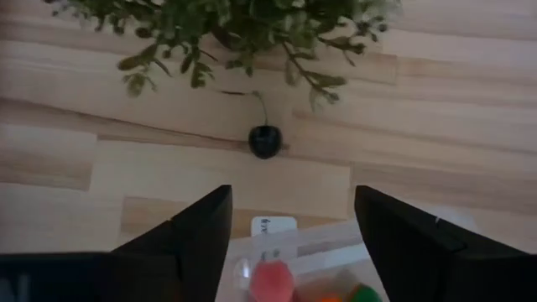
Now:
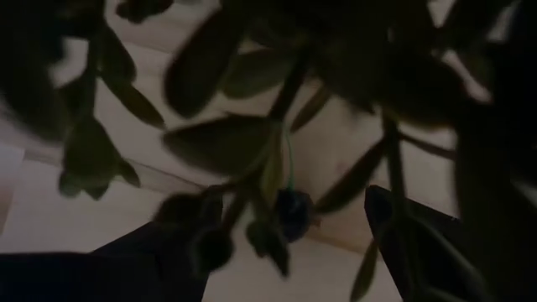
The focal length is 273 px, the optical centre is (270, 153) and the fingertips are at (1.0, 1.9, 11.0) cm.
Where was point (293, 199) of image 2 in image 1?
[269, 132]
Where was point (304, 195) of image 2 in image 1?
[277, 128]
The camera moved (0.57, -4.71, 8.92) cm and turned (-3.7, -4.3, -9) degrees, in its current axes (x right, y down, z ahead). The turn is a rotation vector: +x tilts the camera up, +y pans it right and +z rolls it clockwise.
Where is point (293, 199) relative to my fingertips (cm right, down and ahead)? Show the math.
Match in image 1: (269, 132)
Lens distortion: small
Corrected for the turn = (269, 132) rotated by (3.7, 4.3, 9) degrees = (294, 116)
Disparity in y = 116 − 199 = -83 px
Pixels from centre = 116 − 153 = -37 px
Depth = (focal length × move down − pixels from centre × move ahead) / disparity = (273 × (-4.71) − (-37) × 8.92) / (-83) = (-1285.83 − (-330.04)) / (-83) = -955.79 / (-83) = 11.5 cm
Right of the camera = (x − centre x) × depth / focal length = (293 − 270) × 11.5 / 273 = 1.0 cm
Down from the camera = (y − centre y) × depth / focal length = (199 − 153) × 11.5 / 273 = 1.9 cm
Offset = (right, down, depth) − fingertips = (1.0, 1.9, 11.5) − (1.0, 1.9, 11.0) = (0.0, 0.0, 0.5) cm
Would the fingertips close on that exact spot? maybe
